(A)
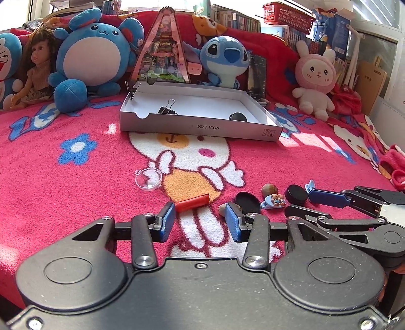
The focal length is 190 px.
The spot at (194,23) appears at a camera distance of 47.7 centimeters.
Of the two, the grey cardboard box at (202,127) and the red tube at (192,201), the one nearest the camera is the red tube.
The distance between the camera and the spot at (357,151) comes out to 41.4 centimeters.
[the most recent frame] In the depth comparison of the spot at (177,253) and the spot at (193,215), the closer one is the spot at (177,253).
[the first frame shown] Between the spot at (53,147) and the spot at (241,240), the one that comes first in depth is the spot at (241,240).
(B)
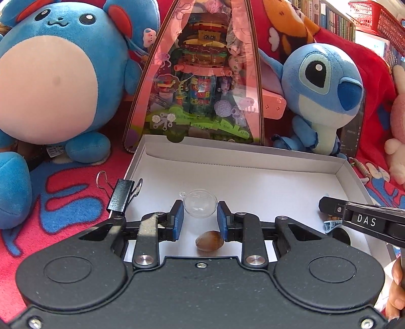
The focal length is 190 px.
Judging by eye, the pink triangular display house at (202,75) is 19.0 centimeters from the camera.
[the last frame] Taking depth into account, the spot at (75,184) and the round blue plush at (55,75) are 11.5 centimeters apart.
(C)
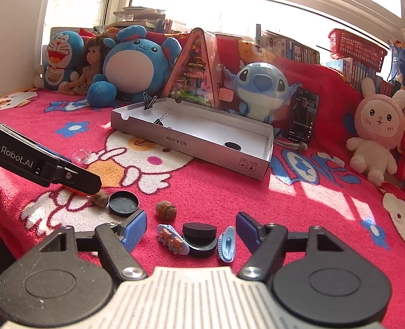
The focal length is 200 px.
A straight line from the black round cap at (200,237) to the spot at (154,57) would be 50.6 centimeters long.
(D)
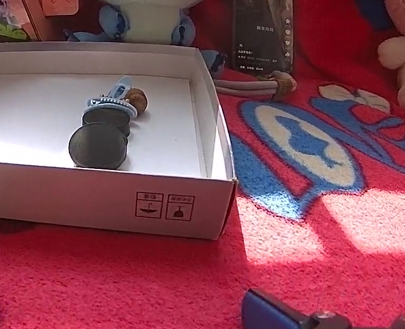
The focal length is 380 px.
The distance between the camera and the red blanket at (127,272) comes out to 16.1 centimeters.
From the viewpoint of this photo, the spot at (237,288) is 16.4 centimeters away.
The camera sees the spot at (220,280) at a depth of 16.6 centimeters.
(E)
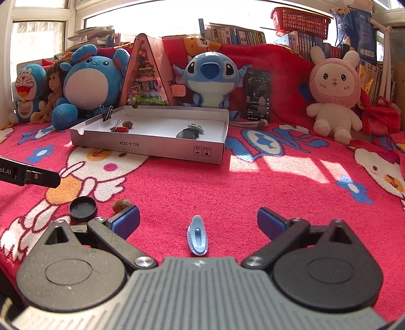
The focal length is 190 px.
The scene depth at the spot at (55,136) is 36.2 centimeters.
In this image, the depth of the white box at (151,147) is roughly 28.5 centimeters.
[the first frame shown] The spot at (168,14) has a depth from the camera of 35.8 centimeters.
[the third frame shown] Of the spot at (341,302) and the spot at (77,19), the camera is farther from the spot at (77,19).
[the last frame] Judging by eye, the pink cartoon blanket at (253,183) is 23.9 centimeters from the camera.
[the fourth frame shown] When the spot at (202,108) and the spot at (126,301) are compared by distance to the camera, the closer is the spot at (126,301).
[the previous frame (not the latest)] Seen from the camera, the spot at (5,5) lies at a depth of 32.2 centimeters.
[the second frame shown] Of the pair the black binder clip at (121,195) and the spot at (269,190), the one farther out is the spot at (269,190).
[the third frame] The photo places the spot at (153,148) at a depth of 33.0 centimeters.
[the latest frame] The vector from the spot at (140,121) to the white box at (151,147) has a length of 20.7 centimeters.
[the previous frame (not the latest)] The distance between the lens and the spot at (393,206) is 23.6 centimeters.
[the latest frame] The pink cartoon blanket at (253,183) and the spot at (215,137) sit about 15.7 centimeters from each other.
